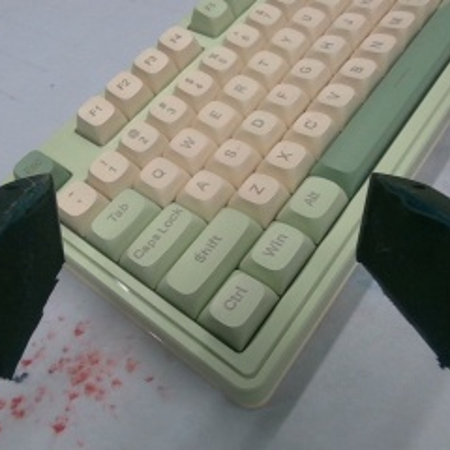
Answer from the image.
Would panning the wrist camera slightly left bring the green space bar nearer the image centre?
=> no
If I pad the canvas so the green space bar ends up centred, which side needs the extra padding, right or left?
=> right
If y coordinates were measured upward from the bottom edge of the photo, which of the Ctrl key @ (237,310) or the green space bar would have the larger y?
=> the green space bar
